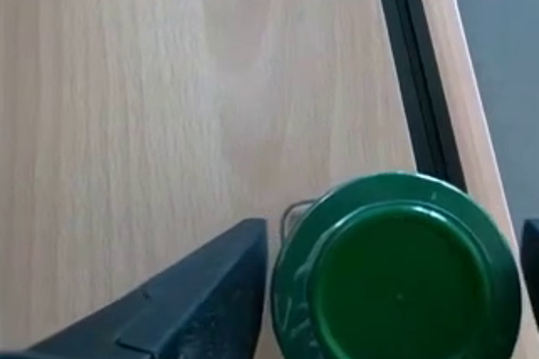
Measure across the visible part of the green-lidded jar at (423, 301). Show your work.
True span ≈ 4.4 cm
Endpoints: (271, 301), (519, 301)
Span in pixels = 519 − 271 = 248 px
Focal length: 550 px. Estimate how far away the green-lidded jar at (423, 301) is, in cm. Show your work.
Depth = focal length × true span ÷ span in pixels = 550 × 4.4 ÷ 248 = 9.8 cm
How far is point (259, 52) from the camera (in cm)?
21.6
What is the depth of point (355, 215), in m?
0.096
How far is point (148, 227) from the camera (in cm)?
19.8
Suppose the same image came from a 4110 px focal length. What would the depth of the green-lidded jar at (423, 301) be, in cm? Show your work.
Depth = focal length × true span ÷ span in pixels = 4110 × 4.4 ÷ 248 = 72.9 cm
